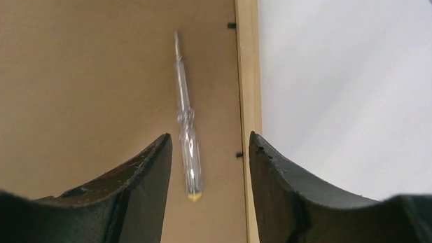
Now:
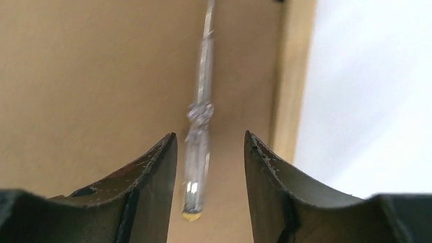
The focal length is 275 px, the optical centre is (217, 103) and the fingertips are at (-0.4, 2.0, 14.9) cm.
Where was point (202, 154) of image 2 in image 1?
[194, 148]
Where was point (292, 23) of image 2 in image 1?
[245, 41]
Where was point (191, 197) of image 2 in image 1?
[192, 182]
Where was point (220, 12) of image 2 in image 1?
[185, 43]
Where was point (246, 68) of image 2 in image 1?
[214, 79]
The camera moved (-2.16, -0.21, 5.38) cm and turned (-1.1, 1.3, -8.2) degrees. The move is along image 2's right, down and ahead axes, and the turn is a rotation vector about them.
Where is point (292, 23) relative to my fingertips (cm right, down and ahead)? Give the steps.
Same point in image 1: (245, 41)
Lens distortion: small
Corrected for the turn = (245, 41) rotated by (1.1, -1.3, 8.2) degrees = (248, 40)
Disparity in x = 248 - 292 = -44 px
Pixels from centre = 248 - 217 = 31 px
Depth = (focal length * move right - pixels from centre * move ahead) / disparity = (275 * (-2.16) - 31 * 5.38) / (-44) = (-594 - 166.78) / (-44) = -760.78 / (-44) = 17.3 cm
Right of the camera = (x - centre x) * depth / focal length = (292 - 217) * 17.3 / 275 = 4.7 cm
Down from the camera = (y - centre y) * depth / focal length = (23 - 103) * 17.3 / 275 = -5.0 cm
From the fingertips = (right, down, depth) - fingertips = (4.7, -5.0, 17.3) - (-0.4, 2.0, 14.9) = (5.1, -7.0, 2.4) cm
Would closing now pinch that exact spot? no
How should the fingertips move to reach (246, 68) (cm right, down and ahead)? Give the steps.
Same point in image 1: (214, 79)
Lens distortion: small
Corrected for the turn = (214, 79) rotated by (1.1, -1.3, 8.2) degrees = (212, 73)
Disparity in x = 212 - 246 = -34 px
Pixels from centre = 212 - 217 = -5 px
Depth = (focal length * move right - pixels from centre * move ahead) / disparity = (275 * (-2.16) - (-5) * 5.38) / (-34) = (-594 - (-26.9)) / (-34) = -567.1 / (-34) = 16.7 cm
Right of the camera = (x - centre x) * depth / focal length = (246 - 217) * 16.7 / 275 = 1.8 cm
Down from the camera = (y - centre y) * depth / focal length = (68 - 103) * 16.7 / 275 = -2.1 cm
From the fingertips = (right, down, depth) - fingertips = (1.8, -2.1, 16.7) - (-0.4, 2.0, 14.9) = (2.2, -4.1, 1.8) cm
Would closing now pinch that exact spot? no
